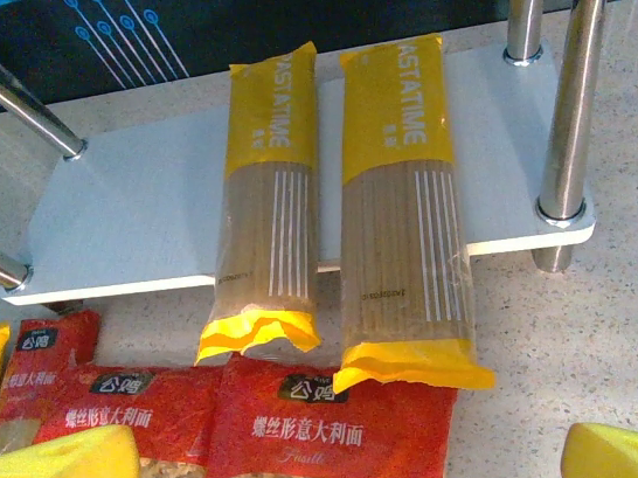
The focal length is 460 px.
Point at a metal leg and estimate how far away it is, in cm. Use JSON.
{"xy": [520, 54], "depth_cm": 36.1}
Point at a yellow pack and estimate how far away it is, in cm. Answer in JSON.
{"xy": [408, 331], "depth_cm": 25.4}
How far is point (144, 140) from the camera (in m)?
0.466
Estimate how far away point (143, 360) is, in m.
0.412
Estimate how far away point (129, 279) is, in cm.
37.7
